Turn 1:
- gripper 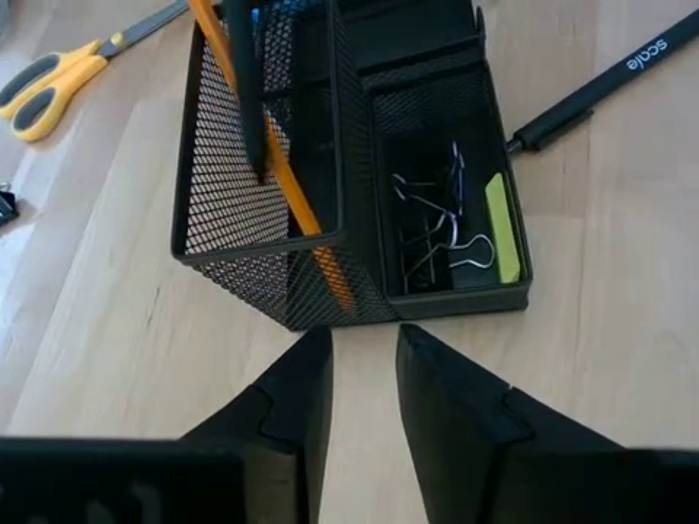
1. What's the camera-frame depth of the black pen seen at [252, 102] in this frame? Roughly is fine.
It's about 16 centimeters away.
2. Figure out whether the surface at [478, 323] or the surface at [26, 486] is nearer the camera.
The surface at [26, 486], by the look of it.
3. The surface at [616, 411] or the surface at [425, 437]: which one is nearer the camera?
That's the surface at [425, 437].
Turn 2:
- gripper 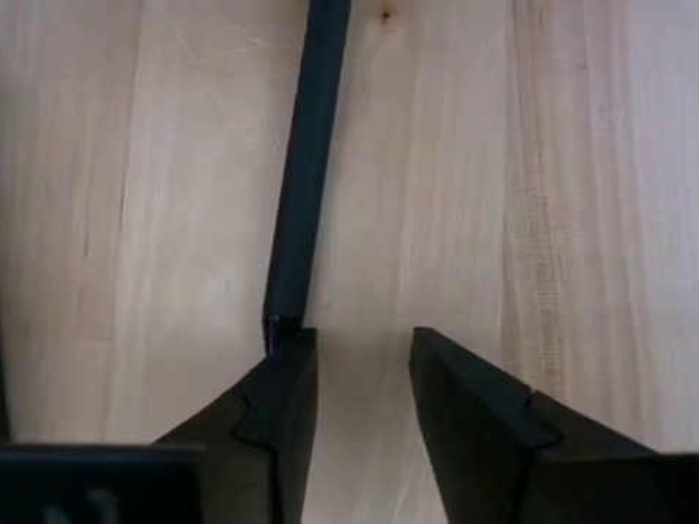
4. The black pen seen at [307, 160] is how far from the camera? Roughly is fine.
10 centimeters.
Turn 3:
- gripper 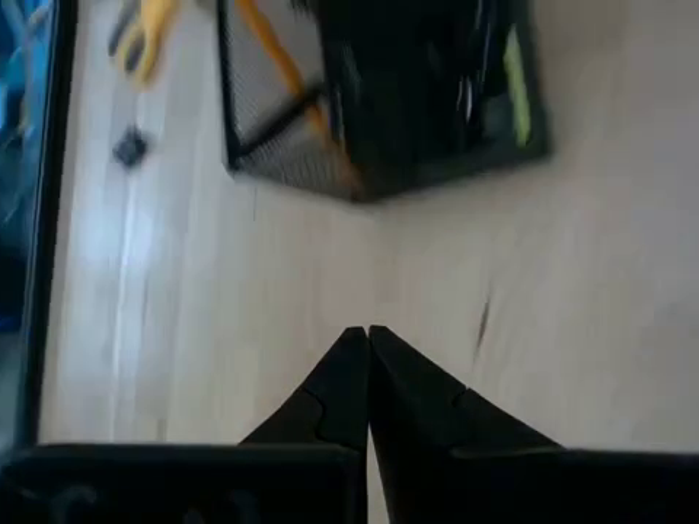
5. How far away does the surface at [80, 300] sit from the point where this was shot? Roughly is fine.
Depth: 45 centimeters.
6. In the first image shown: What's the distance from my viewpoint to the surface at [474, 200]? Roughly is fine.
The depth is 22 centimeters.
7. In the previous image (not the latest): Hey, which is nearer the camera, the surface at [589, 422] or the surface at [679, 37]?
The surface at [589, 422], I think.
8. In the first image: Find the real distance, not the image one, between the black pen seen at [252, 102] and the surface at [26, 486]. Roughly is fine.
My estimate is 15 centimeters.
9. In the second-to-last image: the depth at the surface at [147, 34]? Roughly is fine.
Around 11 centimeters.
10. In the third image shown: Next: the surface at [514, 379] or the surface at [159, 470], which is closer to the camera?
The surface at [159, 470], I think.
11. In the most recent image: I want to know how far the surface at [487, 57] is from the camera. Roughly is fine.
About 22 centimeters from the camera.
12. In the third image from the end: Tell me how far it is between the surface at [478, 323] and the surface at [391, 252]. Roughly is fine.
Looks like 5 centimeters.
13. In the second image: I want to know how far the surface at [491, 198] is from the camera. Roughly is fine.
Maybe 11 centimeters.
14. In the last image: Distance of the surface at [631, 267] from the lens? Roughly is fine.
Roughly 20 centimeters from the viewpoint.
